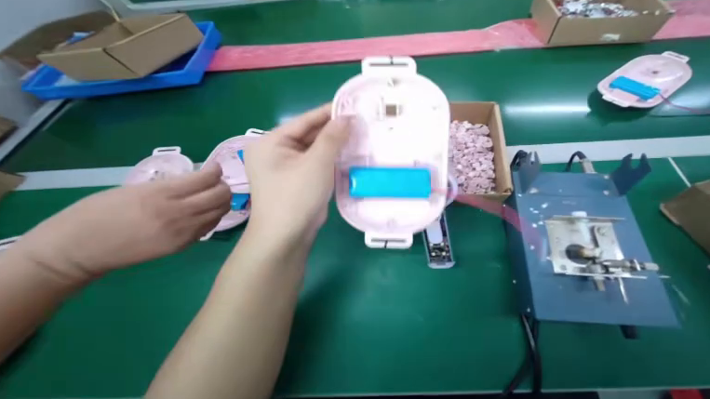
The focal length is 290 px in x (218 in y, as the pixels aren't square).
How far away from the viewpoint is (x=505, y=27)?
18.94 inches

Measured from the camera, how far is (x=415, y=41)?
1.682 feet

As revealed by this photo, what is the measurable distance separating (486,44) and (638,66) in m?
0.276

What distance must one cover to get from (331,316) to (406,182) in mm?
253

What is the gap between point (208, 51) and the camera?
0.613 metres

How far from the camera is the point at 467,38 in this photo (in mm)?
492

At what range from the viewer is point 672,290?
0.292 m

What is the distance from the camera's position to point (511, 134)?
4.279 ft

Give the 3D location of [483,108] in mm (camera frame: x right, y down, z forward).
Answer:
(186, -173, 377)

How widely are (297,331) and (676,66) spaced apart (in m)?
0.768

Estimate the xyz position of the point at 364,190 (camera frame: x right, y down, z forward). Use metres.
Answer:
(0.009, -0.010, 0.249)

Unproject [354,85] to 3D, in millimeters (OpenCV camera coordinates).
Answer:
(-1, -115, 210)

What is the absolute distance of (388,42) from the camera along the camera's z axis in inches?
20.46

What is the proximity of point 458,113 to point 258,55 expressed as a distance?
468 millimetres

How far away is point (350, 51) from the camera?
54.4cm

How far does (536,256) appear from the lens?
0.271 m
